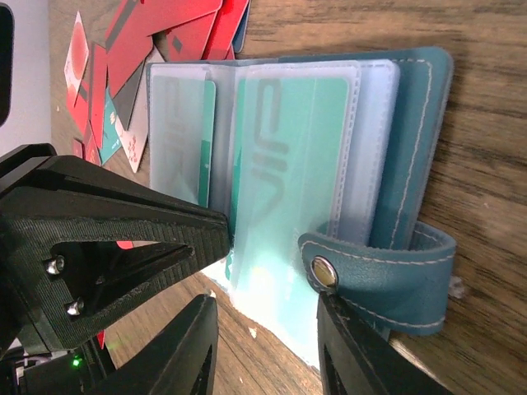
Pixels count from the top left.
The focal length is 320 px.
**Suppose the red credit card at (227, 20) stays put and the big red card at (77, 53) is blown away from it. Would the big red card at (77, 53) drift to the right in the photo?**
no

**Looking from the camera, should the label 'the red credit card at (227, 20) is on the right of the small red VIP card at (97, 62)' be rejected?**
no

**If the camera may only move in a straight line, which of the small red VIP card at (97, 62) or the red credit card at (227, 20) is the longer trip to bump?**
the small red VIP card

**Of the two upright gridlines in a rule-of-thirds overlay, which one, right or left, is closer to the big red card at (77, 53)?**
left

